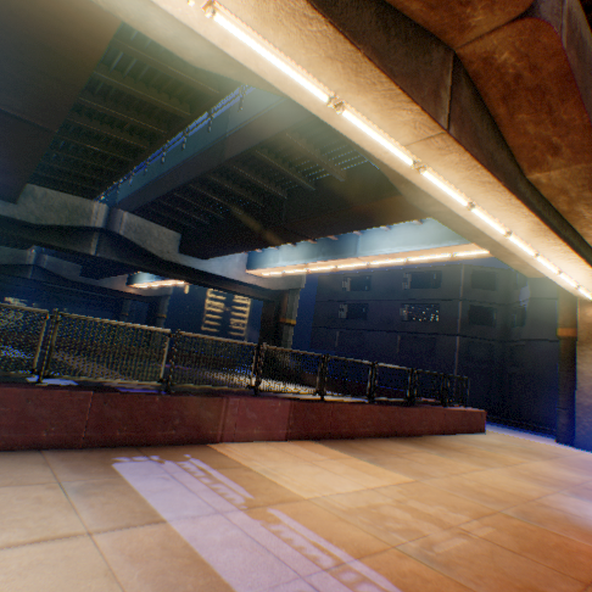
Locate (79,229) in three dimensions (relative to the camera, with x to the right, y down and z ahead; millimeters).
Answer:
(-12668, -3881, 22157)

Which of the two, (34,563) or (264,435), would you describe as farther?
(264,435)

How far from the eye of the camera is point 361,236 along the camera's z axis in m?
21.1

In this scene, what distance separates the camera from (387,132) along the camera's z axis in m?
7.05

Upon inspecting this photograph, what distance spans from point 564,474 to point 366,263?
13.3 meters

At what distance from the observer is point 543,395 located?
1076 inches

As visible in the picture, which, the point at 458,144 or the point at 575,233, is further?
the point at 575,233

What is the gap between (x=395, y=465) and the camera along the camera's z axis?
8.63 meters

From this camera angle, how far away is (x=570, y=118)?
7571 mm

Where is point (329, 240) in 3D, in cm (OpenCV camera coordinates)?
(190, -325, 2288)

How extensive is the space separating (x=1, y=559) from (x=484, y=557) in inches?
199

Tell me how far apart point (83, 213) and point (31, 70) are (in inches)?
550

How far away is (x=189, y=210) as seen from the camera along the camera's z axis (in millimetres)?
21853

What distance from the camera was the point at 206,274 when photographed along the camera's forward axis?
2777 cm

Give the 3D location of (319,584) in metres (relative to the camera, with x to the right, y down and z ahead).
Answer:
(0.21, 2.66, 3.65)

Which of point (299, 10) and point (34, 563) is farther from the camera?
point (299, 10)

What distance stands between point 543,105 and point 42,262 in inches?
1875

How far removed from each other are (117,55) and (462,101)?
8992mm

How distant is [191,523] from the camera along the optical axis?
4417mm

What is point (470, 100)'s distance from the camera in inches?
295

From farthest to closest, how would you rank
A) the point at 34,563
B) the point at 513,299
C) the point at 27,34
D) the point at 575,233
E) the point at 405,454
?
the point at 513,299 > the point at 575,233 > the point at 405,454 > the point at 27,34 > the point at 34,563

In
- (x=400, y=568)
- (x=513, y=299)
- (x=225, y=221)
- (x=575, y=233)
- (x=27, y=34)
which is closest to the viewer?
(x=400, y=568)

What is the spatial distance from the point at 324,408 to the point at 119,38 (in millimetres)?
10714
